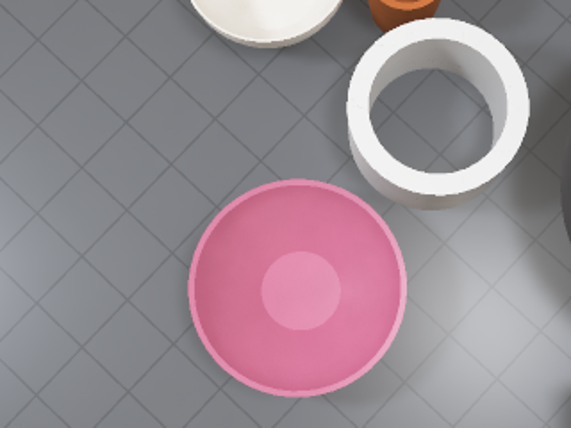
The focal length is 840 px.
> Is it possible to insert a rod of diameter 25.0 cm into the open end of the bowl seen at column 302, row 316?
No.
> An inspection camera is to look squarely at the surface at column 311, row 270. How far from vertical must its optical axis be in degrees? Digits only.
0
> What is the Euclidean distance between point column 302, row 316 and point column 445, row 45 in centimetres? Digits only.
17.5
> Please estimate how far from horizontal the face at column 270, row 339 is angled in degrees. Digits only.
34
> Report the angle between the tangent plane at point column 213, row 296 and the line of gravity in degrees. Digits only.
49
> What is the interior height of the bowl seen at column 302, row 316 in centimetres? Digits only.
2.8
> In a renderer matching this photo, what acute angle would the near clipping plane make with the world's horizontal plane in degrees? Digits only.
11
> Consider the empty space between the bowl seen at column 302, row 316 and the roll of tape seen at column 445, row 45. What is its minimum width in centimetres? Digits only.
1.4
